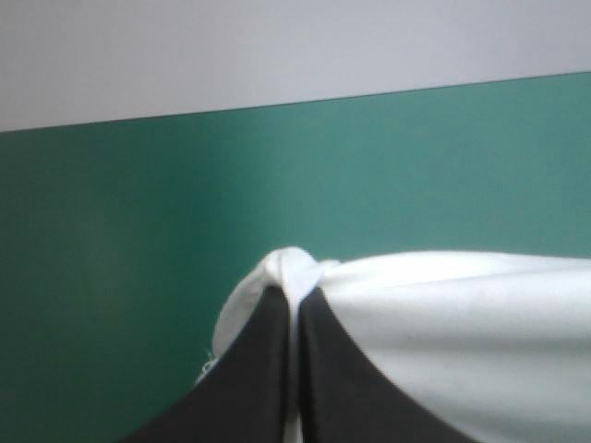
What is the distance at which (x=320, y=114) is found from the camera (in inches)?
24.07

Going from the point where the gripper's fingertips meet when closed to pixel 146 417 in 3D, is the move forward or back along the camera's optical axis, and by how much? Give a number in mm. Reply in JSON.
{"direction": "forward", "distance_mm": 302}

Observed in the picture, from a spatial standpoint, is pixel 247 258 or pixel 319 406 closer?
pixel 319 406

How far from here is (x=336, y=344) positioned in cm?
8.7

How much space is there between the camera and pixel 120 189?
55.7cm

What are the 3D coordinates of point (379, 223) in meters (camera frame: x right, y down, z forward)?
(0.101, 0.029, 0.522)

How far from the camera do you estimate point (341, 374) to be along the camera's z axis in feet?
0.252

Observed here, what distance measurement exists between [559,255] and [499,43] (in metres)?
0.337

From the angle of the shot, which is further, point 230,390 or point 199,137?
point 199,137

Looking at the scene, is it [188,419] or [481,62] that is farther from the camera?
[481,62]

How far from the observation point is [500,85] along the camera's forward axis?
631mm

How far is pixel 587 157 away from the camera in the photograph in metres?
0.563

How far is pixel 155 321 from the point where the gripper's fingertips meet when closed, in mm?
386

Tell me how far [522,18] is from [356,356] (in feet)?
2.505

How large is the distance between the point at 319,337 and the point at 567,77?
0.690 metres

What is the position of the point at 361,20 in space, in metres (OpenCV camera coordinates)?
(0.107, -0.274, 0.706)

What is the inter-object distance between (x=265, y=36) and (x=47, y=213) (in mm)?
392

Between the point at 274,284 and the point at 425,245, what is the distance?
41.9 cm

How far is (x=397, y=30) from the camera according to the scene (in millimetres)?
692

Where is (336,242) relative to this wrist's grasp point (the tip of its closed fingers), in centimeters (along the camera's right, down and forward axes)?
(4.9, 1.7, 39.0)

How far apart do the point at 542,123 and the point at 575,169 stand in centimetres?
7.6

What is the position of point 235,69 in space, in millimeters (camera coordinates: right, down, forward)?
(-80, -186, 659)

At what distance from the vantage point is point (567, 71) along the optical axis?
639 millimetres

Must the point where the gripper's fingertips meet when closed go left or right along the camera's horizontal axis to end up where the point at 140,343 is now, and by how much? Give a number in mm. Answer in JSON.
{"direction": "left", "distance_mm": 151}

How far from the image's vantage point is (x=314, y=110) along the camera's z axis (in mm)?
617
